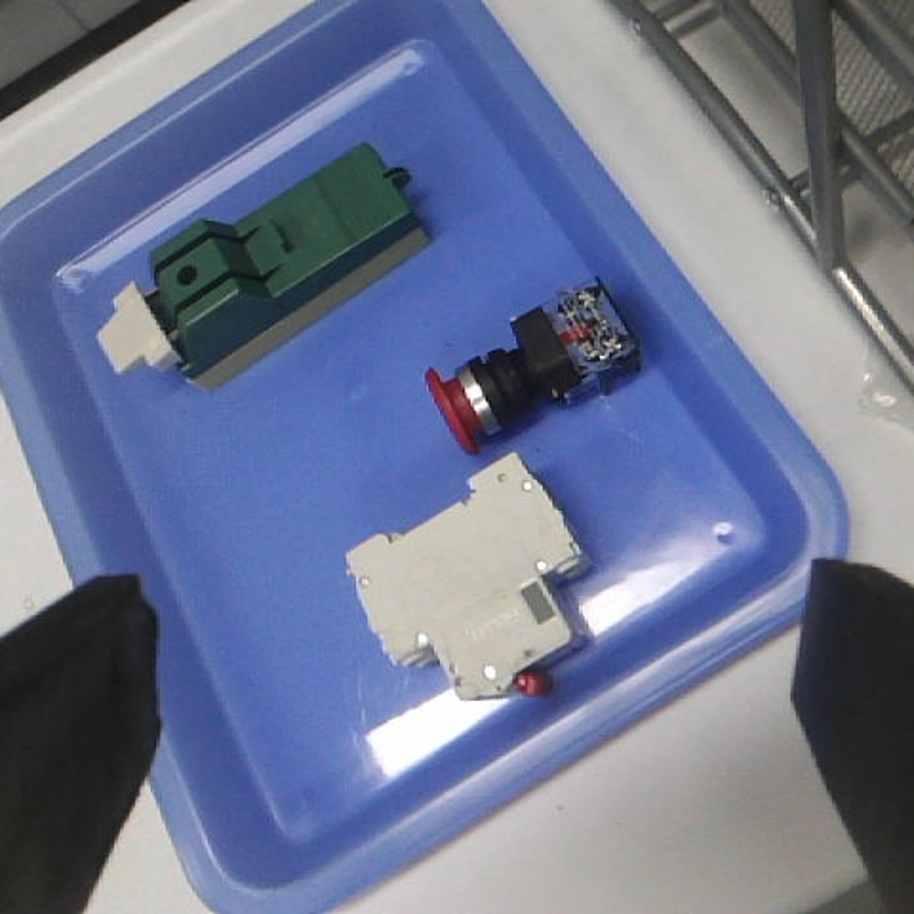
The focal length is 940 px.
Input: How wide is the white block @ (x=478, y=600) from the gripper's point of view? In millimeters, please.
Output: 74 mm.
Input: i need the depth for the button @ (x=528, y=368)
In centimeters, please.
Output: 34.0 cm.
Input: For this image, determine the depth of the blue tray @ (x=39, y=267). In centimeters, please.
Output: 42.3 cm.
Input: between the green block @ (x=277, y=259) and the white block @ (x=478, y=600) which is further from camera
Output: The green block.
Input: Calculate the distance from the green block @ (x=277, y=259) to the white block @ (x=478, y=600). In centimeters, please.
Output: 15.8 cm.
